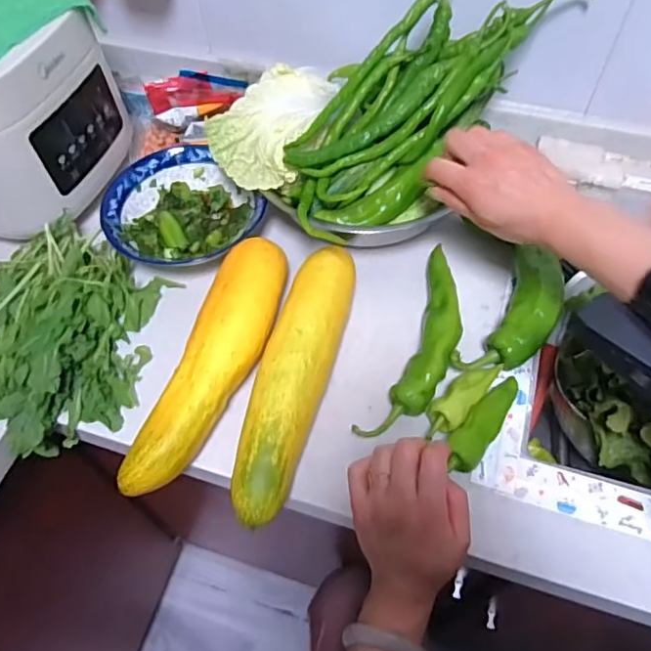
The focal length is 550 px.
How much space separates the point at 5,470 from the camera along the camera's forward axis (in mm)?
518

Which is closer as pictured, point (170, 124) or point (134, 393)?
point (134, 393)

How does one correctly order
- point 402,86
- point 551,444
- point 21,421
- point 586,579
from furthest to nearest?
point 551,444
point 402,86
point 21,421
point 586,579

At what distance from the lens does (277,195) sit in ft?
1.887

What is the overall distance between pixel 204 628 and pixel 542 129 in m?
1.043

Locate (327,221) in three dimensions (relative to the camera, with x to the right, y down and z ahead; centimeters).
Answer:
(0.2, -10.6, 56.4)

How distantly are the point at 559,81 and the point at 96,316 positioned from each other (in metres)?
0.579

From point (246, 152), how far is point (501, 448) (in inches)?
14.71

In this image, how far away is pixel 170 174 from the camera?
0.640 m

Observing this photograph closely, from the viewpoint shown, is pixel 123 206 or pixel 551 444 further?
pixel 551 444

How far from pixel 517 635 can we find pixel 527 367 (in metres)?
0.740

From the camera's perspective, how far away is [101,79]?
0.594 metres

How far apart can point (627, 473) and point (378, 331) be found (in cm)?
27.6

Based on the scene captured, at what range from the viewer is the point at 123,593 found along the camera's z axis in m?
0.960

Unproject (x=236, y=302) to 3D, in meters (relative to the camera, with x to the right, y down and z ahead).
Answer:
(-0.080, -0.021, 0.498)

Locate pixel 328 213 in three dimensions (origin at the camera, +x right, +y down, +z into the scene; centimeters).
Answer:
(0.3, -11.4, 56.1)

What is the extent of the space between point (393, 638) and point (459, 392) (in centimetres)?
20.1

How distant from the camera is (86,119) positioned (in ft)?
1.922

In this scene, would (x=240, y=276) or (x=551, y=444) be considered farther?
(x=551, y=444)

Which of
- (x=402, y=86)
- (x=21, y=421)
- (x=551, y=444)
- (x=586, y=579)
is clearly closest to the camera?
(x=586, y=579)

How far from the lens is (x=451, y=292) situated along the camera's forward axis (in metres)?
0.541

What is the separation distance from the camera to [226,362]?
0.475 m

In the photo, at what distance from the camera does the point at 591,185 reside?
0.649 meters
